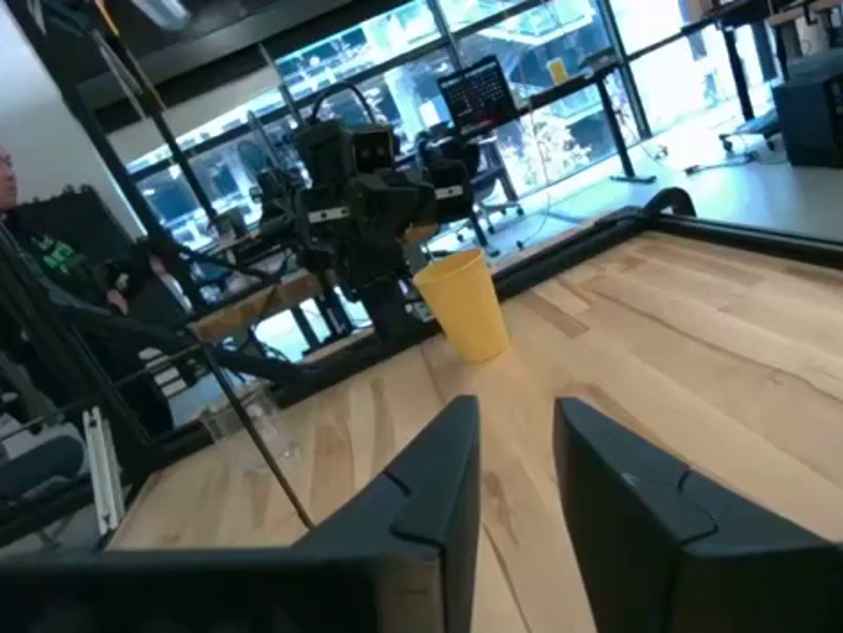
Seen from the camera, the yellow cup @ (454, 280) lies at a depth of 61 cm.
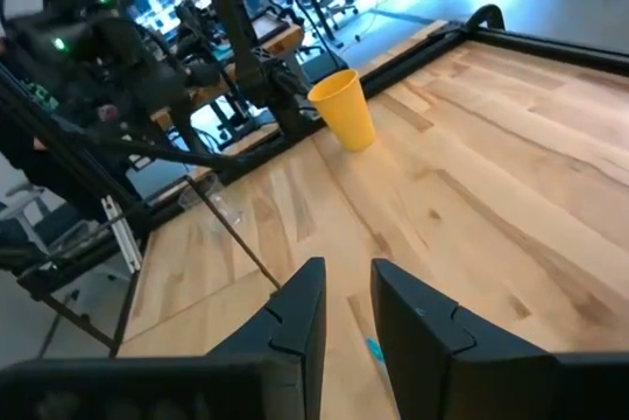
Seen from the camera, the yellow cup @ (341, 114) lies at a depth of 57 cm.
